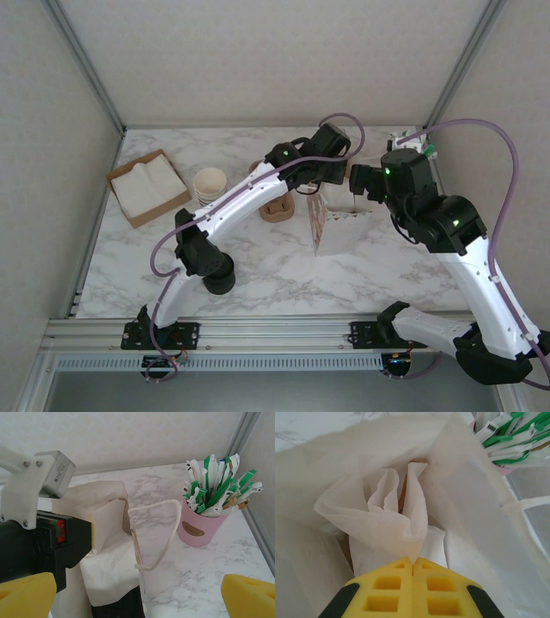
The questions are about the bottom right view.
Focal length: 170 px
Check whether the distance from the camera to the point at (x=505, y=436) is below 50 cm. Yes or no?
yes
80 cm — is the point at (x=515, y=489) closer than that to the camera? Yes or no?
yes
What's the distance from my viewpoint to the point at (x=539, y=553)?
9.4 cm
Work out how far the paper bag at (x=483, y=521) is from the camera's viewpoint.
11.9 cm
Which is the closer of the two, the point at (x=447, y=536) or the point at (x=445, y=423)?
the point at (x=445, y=423)
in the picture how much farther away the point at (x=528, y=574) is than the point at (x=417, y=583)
4.3 cm
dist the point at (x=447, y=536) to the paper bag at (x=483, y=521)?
5.7 cm
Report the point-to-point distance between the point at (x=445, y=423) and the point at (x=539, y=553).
9.3 cm
